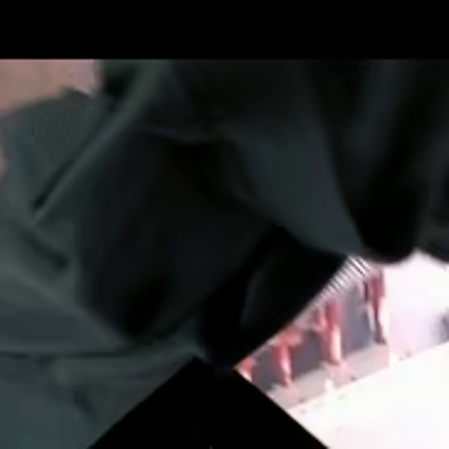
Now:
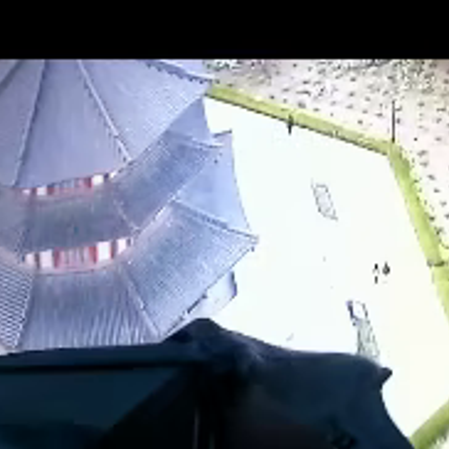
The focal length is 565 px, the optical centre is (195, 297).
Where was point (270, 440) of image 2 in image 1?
on the gripper
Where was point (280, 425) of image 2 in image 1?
on the gripper
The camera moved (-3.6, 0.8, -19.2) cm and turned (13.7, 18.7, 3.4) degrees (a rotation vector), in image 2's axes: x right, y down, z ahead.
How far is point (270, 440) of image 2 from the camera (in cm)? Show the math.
Same point in image 1: it moves with the camera, so can't triangulate
Estimated depth ≈ 11.1 cm
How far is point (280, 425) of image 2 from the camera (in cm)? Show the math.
Same point in image 1: it moves with the camera, so can't triangulate
Estimated depth ≈ 11.7 cm
